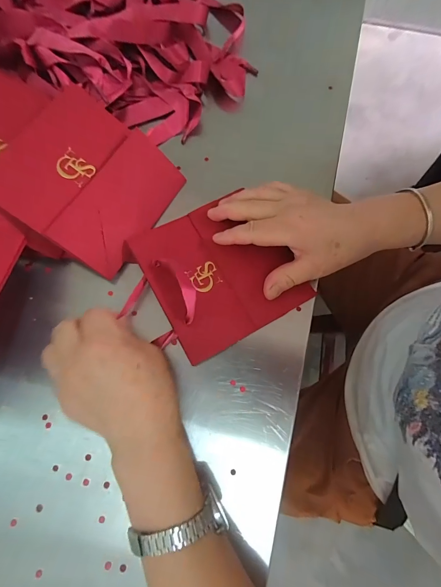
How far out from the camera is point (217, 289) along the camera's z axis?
28.5 centimetres

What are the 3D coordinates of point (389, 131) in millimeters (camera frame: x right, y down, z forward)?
(775, -750, 1364)

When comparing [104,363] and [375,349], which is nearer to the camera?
[104,363]

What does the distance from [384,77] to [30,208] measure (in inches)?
70.92

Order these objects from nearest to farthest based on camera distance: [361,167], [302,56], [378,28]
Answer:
[302,56], [361,167], [378,28]

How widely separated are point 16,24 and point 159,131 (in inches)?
7.37

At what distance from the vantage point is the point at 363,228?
0.262 meters

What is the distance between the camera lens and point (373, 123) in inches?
53.42

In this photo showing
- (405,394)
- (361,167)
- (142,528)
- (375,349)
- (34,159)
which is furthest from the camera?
(361,167)

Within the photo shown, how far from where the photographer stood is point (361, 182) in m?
1.258

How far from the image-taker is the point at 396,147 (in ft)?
4.335

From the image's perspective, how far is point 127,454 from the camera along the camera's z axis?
20.3 cm

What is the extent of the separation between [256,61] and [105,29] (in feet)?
1.276

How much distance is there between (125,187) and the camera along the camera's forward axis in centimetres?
28.6

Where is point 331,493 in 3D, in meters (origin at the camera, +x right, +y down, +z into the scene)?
(0.142, 0.259, 0.383)

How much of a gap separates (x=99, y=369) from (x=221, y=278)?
141mm

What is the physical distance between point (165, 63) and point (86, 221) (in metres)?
0.252

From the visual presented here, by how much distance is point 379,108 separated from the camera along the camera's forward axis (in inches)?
54.93

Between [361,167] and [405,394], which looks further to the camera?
[361,167]

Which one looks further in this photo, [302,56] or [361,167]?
[361,167]

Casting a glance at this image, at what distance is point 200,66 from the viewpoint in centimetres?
33.1

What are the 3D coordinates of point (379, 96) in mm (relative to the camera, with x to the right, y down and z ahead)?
(754, -943, 1411)

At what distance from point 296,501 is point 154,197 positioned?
42.2 centimetres
